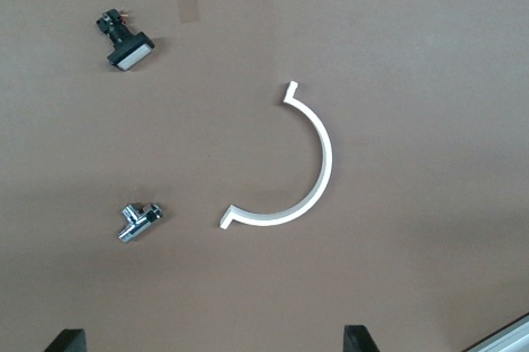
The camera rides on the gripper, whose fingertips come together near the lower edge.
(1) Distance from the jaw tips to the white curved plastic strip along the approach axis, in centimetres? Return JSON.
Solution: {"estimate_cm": 36.7}
